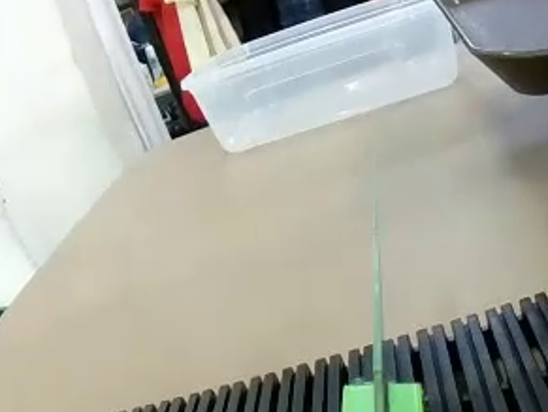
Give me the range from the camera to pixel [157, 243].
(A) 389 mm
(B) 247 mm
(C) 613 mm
C
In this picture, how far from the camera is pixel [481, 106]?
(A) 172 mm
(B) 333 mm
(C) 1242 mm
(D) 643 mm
D
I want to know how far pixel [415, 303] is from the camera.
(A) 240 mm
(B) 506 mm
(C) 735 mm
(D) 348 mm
D
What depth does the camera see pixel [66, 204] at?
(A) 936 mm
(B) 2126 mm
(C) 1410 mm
B
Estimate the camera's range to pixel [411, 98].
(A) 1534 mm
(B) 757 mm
B
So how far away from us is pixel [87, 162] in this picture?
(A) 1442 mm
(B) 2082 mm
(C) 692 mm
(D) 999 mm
B
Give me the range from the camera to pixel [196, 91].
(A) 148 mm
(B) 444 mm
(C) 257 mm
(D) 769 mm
D
